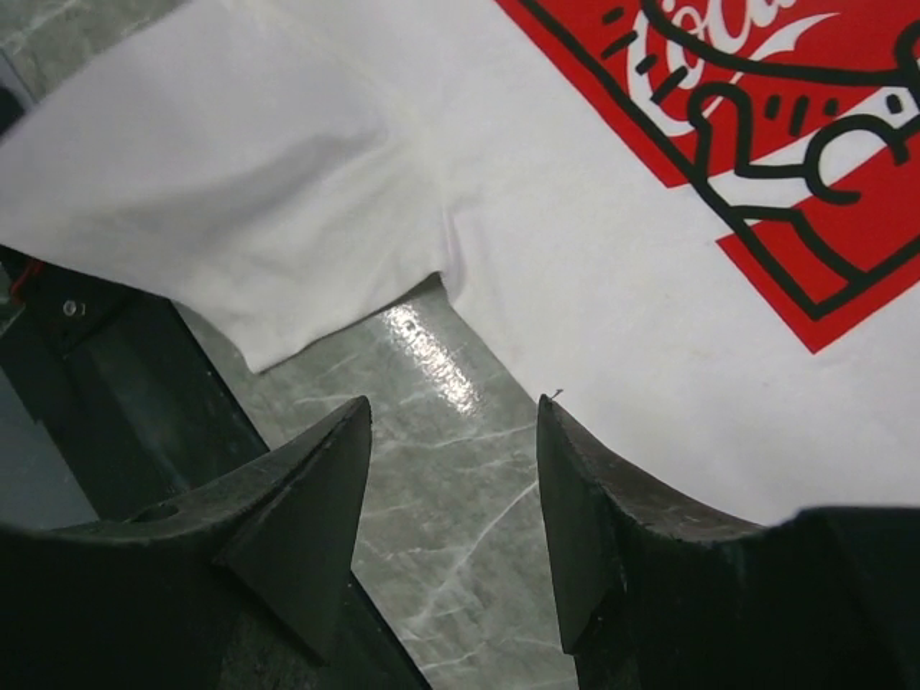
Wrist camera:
does the gripper need to shift right to line up with the white t-shirt located at column 269, row 164
no

10 centimetres forward along the gripper axis — would that still leave it short of the white t-shirt located at column 269, row 164?
yes

